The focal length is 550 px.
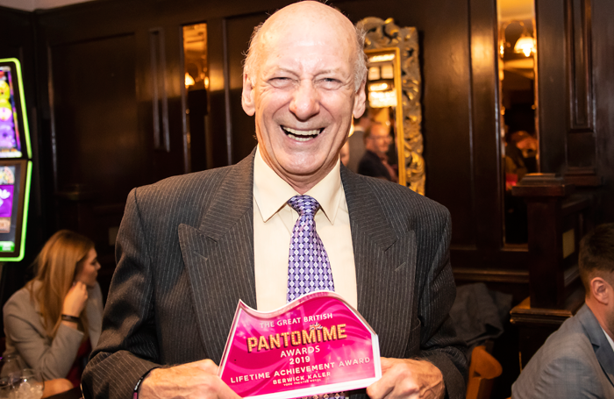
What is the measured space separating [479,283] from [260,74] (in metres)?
2.70

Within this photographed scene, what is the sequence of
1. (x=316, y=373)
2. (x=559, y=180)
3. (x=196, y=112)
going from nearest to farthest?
1. (x=316, y=373)
2. (x=559, y=180)
3. (x=196, y=112)

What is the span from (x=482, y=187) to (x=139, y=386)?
307 centimetres

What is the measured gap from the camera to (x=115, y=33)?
4.81 metres

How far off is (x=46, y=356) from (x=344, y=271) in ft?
8.02

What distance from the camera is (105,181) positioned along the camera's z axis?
4.97 m

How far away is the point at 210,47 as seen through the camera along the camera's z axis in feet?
14.6

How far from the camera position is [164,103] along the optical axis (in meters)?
4.62

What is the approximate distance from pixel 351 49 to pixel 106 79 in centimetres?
421

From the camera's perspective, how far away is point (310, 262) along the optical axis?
1.19 meters

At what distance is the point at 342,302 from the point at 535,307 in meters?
2.06

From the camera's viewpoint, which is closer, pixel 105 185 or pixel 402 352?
pixel 402 352

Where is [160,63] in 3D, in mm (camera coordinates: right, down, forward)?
(-1233, -1148, 4617)

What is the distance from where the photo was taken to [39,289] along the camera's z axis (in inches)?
125

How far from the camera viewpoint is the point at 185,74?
15.0 ft

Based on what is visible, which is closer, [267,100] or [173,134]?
[267,100]

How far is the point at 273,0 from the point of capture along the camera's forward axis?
4.20 meters

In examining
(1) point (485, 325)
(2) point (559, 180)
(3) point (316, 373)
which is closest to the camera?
(3) point (316, 373)

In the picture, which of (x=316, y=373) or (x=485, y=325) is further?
(x=485, y=325)

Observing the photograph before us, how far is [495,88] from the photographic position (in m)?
3.57

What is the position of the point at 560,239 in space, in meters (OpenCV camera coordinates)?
(1.25, 0.20, 2.70)

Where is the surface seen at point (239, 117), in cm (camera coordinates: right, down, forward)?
(-55, -66, 440)

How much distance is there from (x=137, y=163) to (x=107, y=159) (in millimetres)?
342
